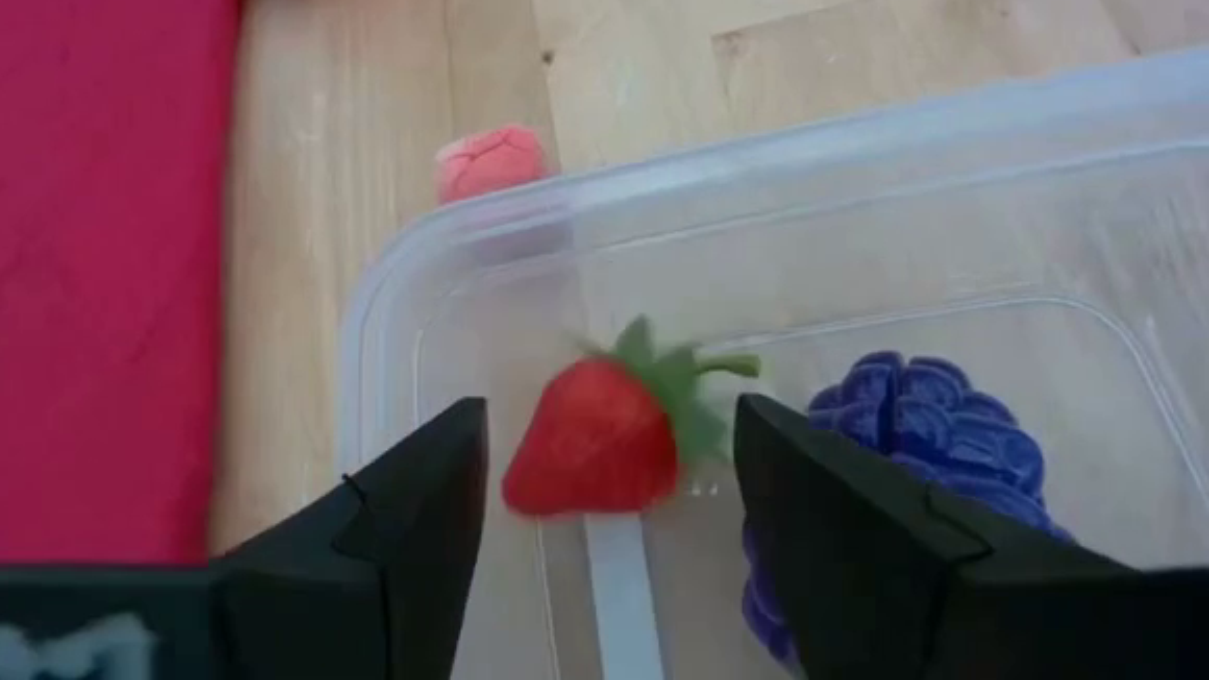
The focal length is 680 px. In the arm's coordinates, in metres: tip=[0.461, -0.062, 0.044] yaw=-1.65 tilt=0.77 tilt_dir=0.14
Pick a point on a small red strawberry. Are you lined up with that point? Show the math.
Small red strawberry: at (622, 428)
Where the gripper would land if it went straight down: (623, 446)
Gap right in the image ≈ 0.000 m
Gap up in the image ≈ 0.004 m
Image right, in the arm's axes = (cos(yaw), sin(yaw)) = (cos(-1.65), sin(-1.65)) = (-0.079, -0.997)
Image up, in the arm's axes = (-sin(yaw), cos(yaw)) = (0.997, -0.079)
Move = gap right · image right + gap up · image up = 0.000 · (-0.079, -0.997) + 0.004 · (0.997, -0.079) = (0.004, 0.000) m
Goal = tip + move = (0.461, -0.062) + (0.004, 0.000) = (0.465, -0.062) m
Length of the move = √(0.004² + 0.000²) = 0.004 m
Lined up (within 0.02 m)? 0.004 < 0.02, so yes
